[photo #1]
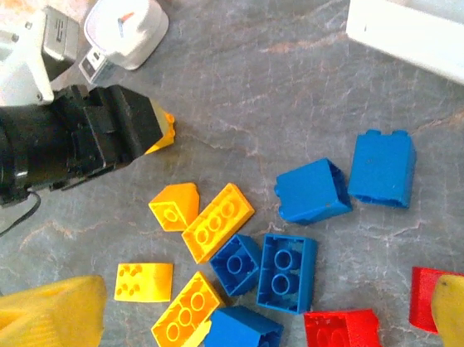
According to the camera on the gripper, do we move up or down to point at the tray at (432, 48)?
up

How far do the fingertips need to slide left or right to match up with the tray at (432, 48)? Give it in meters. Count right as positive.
0.096

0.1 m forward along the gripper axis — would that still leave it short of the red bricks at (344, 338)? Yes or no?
no

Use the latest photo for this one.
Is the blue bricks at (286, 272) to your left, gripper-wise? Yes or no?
no

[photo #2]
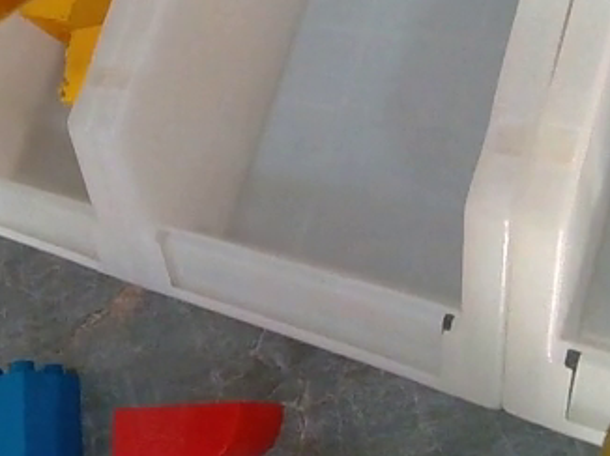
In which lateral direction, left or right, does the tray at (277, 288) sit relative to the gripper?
right

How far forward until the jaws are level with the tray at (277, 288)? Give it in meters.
0.109

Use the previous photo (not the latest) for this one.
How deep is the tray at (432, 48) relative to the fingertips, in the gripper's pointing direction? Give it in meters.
0.133

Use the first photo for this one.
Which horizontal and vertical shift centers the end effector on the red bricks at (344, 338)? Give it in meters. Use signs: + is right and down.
[0.042, 0.091]

